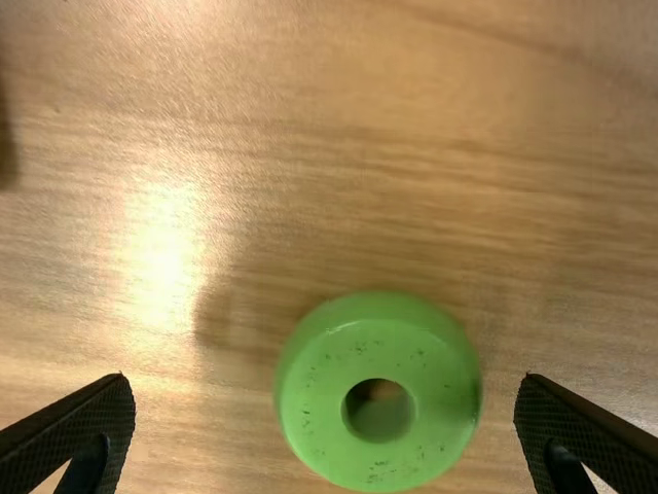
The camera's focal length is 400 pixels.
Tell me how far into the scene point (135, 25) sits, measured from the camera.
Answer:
Maybe 0.099 meters.
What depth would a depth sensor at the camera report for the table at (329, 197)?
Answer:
Close to 0.105 meters.
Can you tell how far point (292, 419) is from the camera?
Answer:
Point (292, 419) sits about 0.097 meters away.
